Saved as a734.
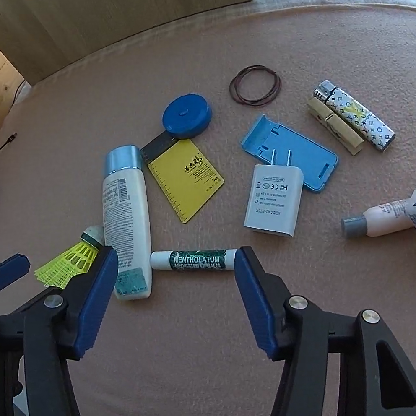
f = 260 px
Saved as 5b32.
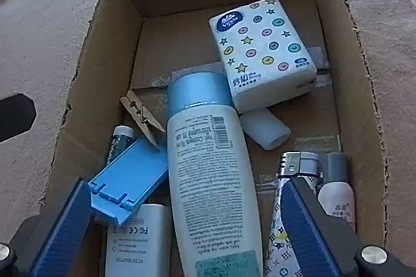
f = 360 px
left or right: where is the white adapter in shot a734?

right

